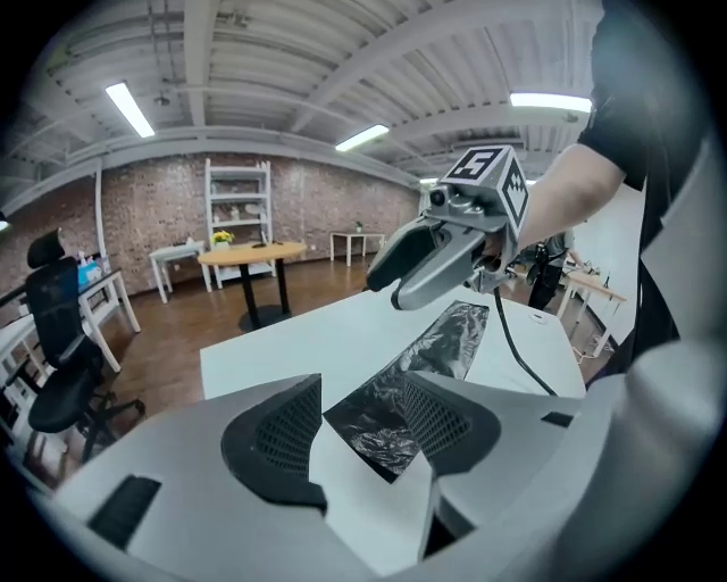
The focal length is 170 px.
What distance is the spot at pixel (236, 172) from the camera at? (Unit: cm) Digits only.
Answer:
204.9
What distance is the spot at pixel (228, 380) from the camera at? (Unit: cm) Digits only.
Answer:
21.1
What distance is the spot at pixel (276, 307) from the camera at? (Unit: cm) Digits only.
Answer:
191.1
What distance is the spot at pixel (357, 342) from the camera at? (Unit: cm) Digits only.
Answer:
33.2
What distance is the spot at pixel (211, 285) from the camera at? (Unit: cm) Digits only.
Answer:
241.1
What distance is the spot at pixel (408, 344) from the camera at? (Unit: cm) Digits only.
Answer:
32.4
